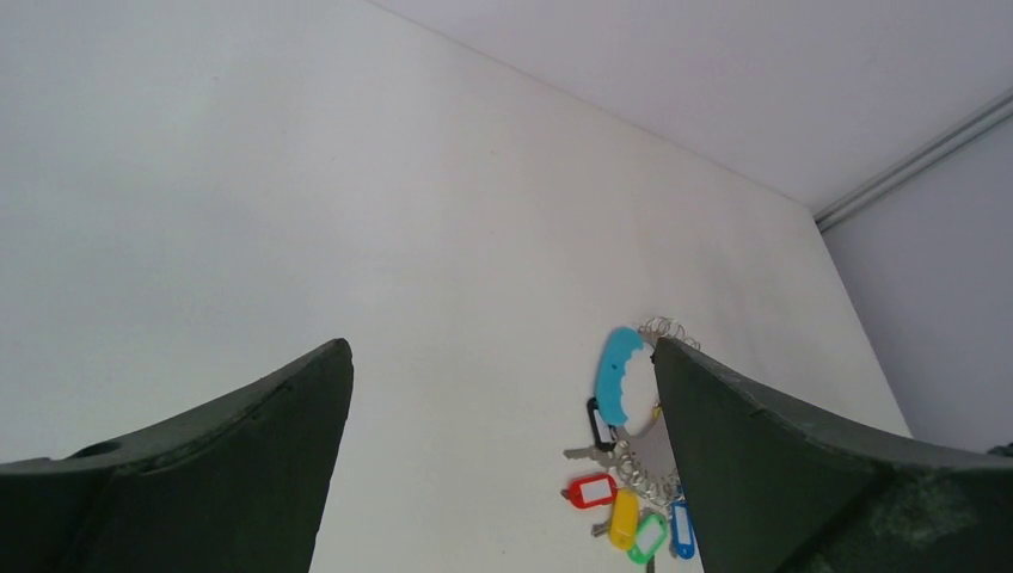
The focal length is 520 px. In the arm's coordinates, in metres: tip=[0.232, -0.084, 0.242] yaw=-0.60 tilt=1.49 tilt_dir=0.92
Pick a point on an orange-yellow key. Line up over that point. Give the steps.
Orange-yellow key: pixel (627, 504)
Going straight down, the gripper lands at: (327, 503)
Gap right in the picture ≈ 0.241 m
Gap up in the picture ≈ 0.020 m
Picture right, in the arm's axes = (cos(yaw), sin(yaw)) = (cos(-0.60), sin(-0.60)) = (0.825, -0.565)
Picture up, in the arm's axes = (-sin(yaw), cos(yaw)) = (0.565, 0.825)
Move = gap right × picture right + gap up × picture up = 0.241 × (0.825, -0.565) + 0.020 × (0.565, 0.825) = (0.210, -0.120) m
Target = tip + move = (0.232, -0.084) + (0.210, -0.120) = (0.442, -0.204) m
Length of the move = √(0.210² + (-0.120)²) = 0.242 m
Lined up before moving (within 0.02 m)? 0.242 ≥ 0.02, so no
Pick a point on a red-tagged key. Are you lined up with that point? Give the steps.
Red-tagged key: pixel (593, 490)
Going straight down, the gripper lands at: (327, 503)
Gap right in the picture ≈ 0.207 m
Gap up in the picture ≈ 0.029 m
Picture right, in the arm's axes = (cos(yaw), sin(yaw)) = (cos(-0.60), sin(-0.60)) = (0.825, -0.565)
Picture up, in the arm's axes = (-sin(yaw), cos(yaw)) = (0.565, 0.825)
Move = gap right × picture right + gap up × picture up = 0.207 × (0.825, -0.565) + 0.029 × (0.565, 0.825) = (0.187, -0.093) m
Target = tip + move = (0.232, -0.084) + (0.187, -0.093) = (0.419, -0.177) m
Length of the move = √(0.187² + (-0.093)²) = 0.209 m
Lined up (within 0.02 m)? 0.209 ≥ 0.02, so no
